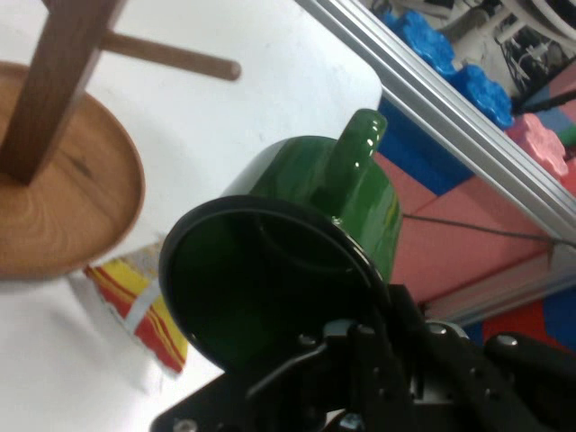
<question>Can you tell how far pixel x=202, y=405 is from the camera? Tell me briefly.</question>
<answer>The z-distance from the camera to pixel x=202, y=405 is 4.4 inches.</answer>
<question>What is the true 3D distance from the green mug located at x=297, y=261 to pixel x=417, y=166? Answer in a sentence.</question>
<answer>A straight line from the green mug located at x=297, y=261 to pixel x=417, y=166 would be 33.2 inches long.</answer>
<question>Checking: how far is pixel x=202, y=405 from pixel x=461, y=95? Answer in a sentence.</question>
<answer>Measured in 3D, the distance from pixel x=202, y=405 to pixel x=461, y=95 is 35.1 inches.</answer>
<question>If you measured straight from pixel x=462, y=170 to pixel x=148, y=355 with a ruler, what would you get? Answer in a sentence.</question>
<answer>Measured point to point, pixel x=462, y=170 and pixel x=148, y=355 are 31.7 inches apart.</answer>
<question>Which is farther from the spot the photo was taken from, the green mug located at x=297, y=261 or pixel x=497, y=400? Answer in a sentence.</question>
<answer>Of the green mug located at x=297, y=261 and pixel x=497, y=400, the more remote from the camera is the green mug located at x=297, y=261.</answer>
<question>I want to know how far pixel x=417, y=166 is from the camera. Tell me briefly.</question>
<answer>Pixel x=417, y=166 is at a depth of 40.7 inches.</answer>
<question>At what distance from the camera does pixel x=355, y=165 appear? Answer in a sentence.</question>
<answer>The distance between the camera and pixel x=355, y=165 comes out to 6.9 inches.</answer>
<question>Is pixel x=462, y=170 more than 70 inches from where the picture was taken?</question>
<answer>No.</answer>
